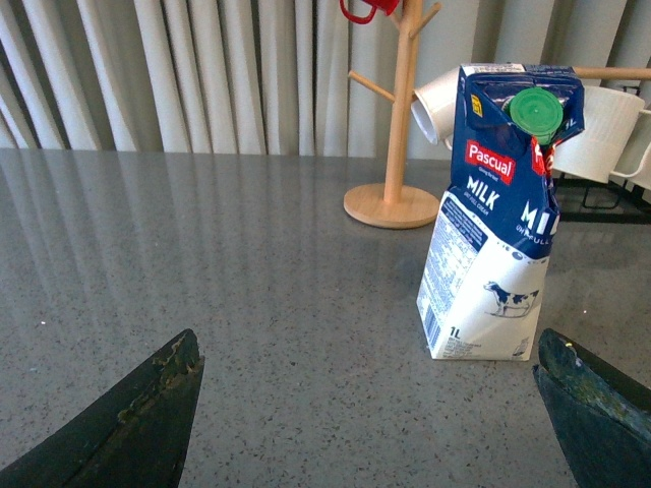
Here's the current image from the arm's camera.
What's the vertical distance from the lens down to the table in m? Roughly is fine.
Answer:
0.22
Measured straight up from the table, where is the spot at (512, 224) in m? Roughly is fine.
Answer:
0.12
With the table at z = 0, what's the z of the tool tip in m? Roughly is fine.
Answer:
0.15
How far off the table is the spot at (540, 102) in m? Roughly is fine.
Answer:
0.18
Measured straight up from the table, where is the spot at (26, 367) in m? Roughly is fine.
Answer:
0.00
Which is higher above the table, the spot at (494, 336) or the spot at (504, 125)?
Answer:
spot at (504, 125)
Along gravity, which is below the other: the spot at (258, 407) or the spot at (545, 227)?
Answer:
spot at (258, 407)
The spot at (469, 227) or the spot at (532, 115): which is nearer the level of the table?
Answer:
spot at (469, 227)
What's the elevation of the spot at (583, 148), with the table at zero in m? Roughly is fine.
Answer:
0.10
